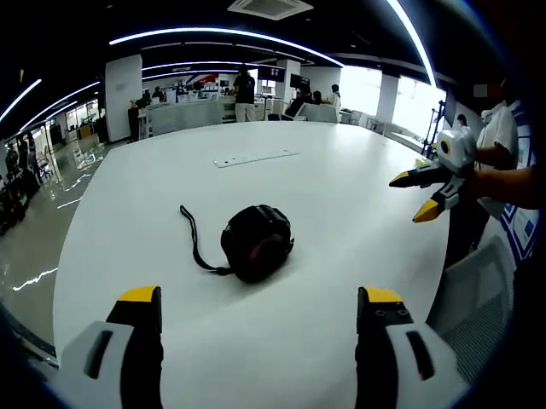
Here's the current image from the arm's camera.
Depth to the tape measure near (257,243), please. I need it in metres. I'd estimate 0.190 metres.
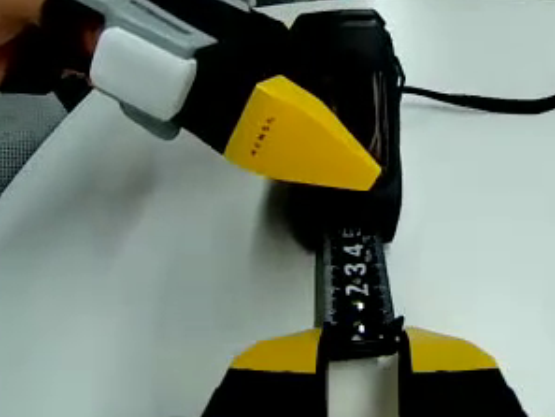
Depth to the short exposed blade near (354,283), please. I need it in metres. I'd estimate 0.135 metres.
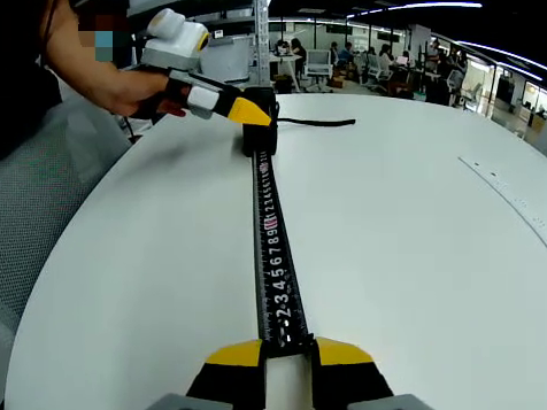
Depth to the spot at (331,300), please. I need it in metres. I'd estimate 0.141 metres.
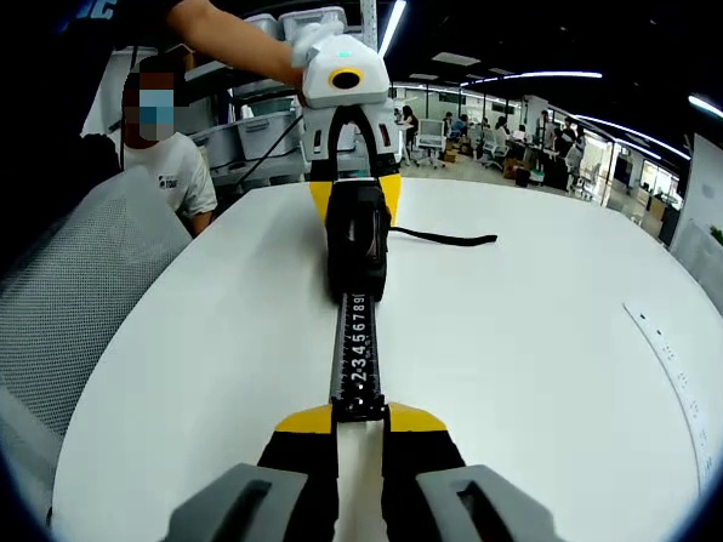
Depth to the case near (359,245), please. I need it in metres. I'd estimate 0.179 metres.
